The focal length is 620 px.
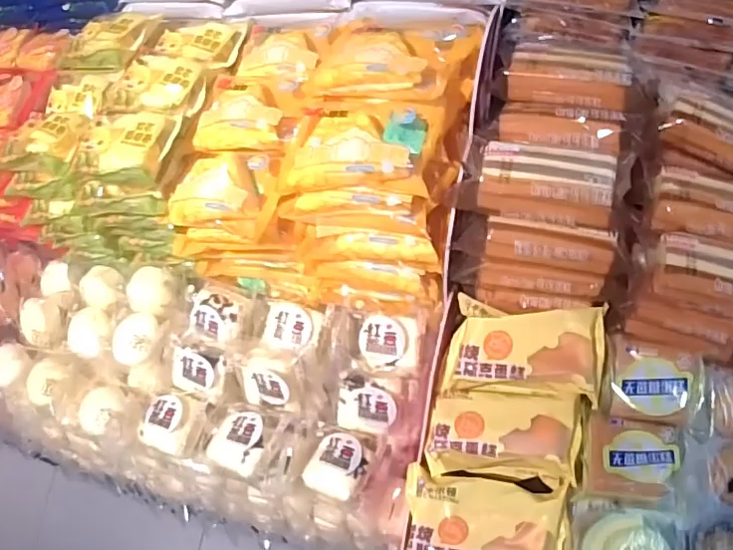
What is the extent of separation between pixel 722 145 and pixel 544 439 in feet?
0.992

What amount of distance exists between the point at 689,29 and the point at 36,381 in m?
0.785

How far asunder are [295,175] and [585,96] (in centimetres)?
26.8

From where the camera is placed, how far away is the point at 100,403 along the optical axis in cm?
61.4

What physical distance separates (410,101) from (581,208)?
0.577ft

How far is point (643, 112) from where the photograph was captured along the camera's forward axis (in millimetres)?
502

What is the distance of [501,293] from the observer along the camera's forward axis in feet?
1.867

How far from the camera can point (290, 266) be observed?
2.048 feet

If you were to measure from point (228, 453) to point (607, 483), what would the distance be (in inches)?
13.95

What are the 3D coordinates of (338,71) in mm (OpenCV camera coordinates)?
(-29, -186, 544)

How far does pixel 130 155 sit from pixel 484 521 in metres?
0.465

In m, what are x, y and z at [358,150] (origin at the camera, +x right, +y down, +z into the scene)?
(-0.008, -0.104, 0.508)

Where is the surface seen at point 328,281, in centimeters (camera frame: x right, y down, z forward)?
(-3.9, 0.7, 63.1)

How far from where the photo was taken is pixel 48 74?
65.7 cm

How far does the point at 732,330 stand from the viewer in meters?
0.474

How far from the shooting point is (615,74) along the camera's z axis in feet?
1.644

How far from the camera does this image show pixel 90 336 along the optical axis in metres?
0.684

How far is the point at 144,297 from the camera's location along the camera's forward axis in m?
0.675
